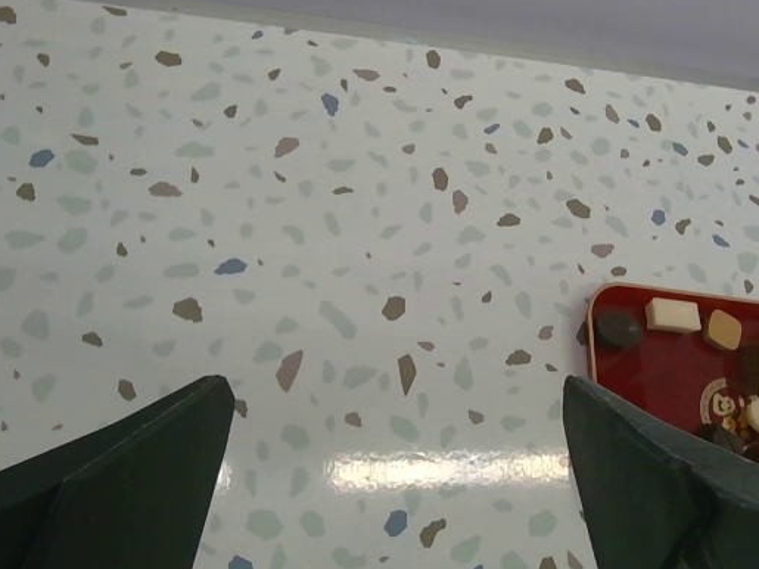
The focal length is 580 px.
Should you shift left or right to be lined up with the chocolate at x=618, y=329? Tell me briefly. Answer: Looks like right.
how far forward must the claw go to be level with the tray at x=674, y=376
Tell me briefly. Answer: 0.147 m from the fingertips.
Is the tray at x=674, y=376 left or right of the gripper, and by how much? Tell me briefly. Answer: Roughly 0.187 m to the right for the tray at x=674, y=376.
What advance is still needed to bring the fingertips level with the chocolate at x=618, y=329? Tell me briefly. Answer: Approximately 0.164 m.
